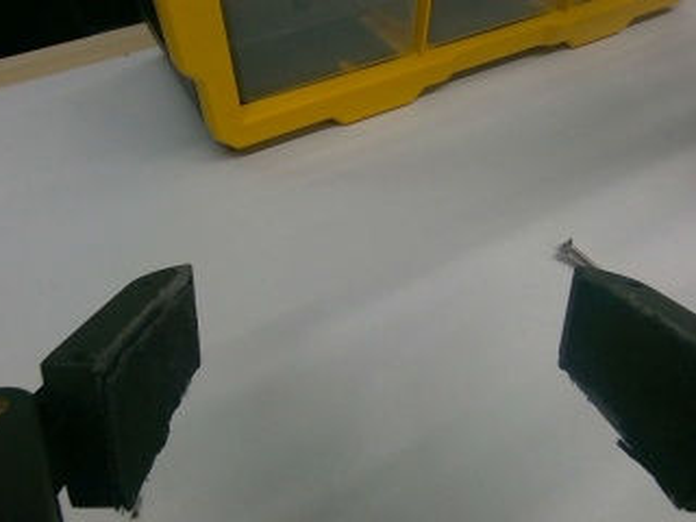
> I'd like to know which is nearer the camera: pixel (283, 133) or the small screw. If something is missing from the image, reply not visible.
Looking at pixel (283, 133) and the small screw, the camera sits closer to the small screw.
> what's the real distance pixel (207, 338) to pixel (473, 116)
The estimated distance from pixel (473, 116) to pixel (207, 338) is 21.0 centimeters.
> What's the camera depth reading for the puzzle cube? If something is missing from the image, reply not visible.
not visible
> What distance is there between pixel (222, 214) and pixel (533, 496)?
The straight-line distance between pixel (222, 214) and pixel (533, 496) is 18.8 centimeters.
